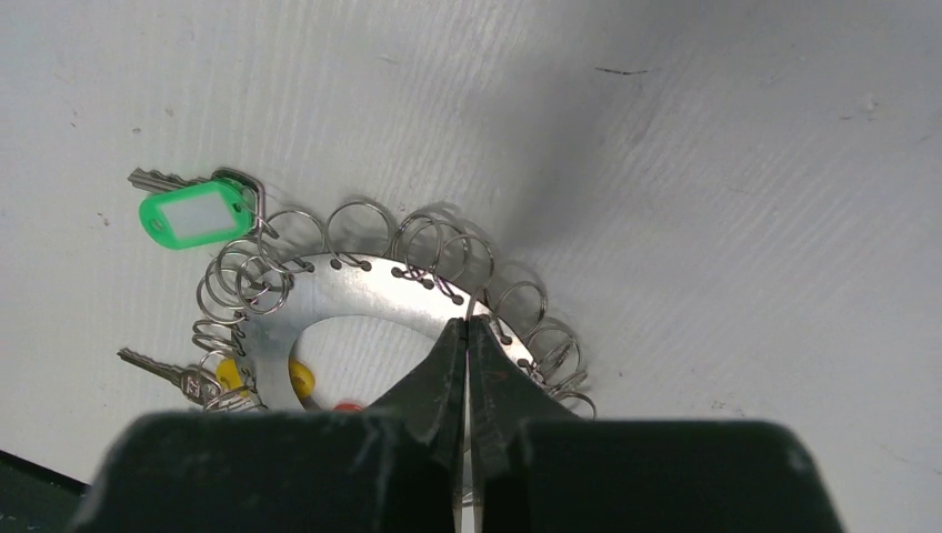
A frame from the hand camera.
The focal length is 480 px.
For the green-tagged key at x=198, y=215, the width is 22 millimetres.
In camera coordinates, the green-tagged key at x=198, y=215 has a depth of 177 millimetres.
